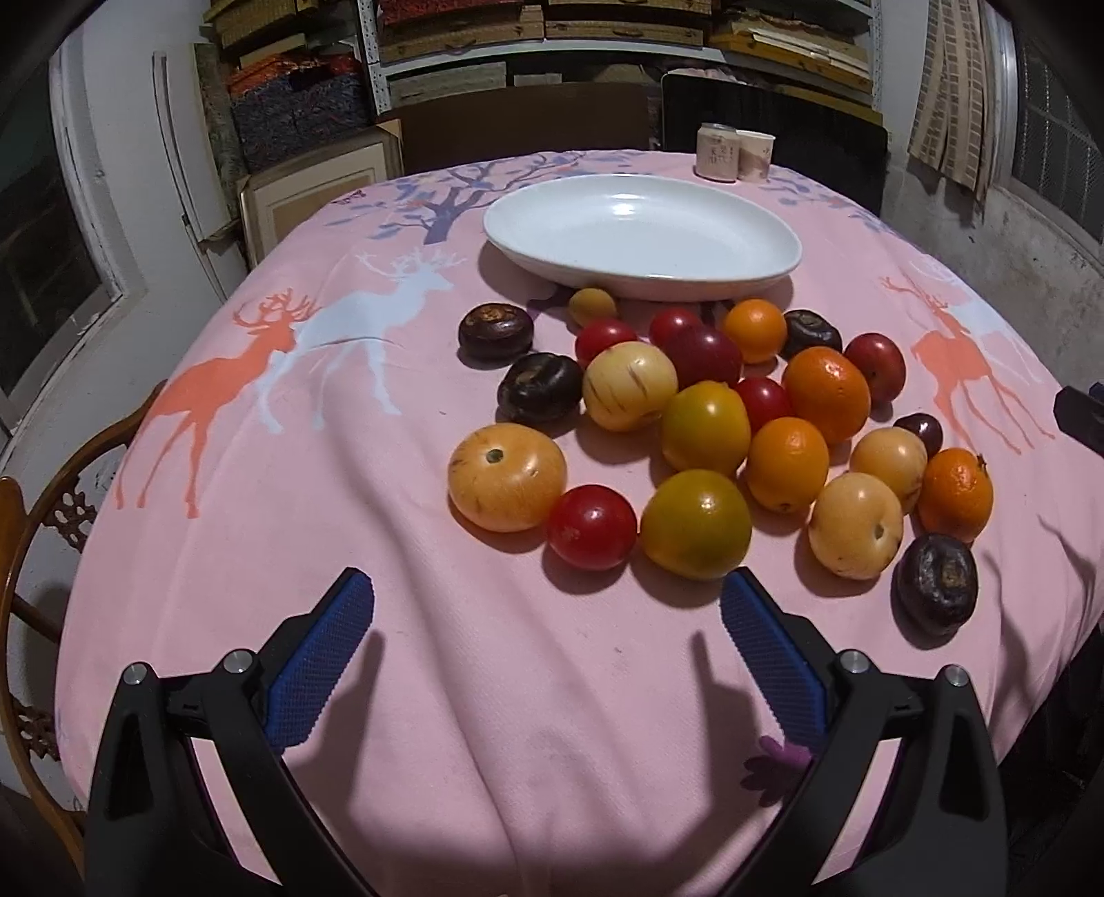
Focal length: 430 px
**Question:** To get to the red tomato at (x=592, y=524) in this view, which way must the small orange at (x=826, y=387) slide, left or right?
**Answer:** left

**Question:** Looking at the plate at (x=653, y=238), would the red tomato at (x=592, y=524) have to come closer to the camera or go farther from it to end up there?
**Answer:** farther

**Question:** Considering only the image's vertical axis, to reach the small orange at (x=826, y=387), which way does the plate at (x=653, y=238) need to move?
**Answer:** down

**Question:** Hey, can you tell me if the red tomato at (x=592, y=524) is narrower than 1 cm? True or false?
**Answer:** False.

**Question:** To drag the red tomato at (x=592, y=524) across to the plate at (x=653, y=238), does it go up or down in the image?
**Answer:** up

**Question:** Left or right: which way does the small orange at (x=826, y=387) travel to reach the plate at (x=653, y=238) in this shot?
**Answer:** left

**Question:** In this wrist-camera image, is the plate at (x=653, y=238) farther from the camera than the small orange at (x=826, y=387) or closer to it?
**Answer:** farther

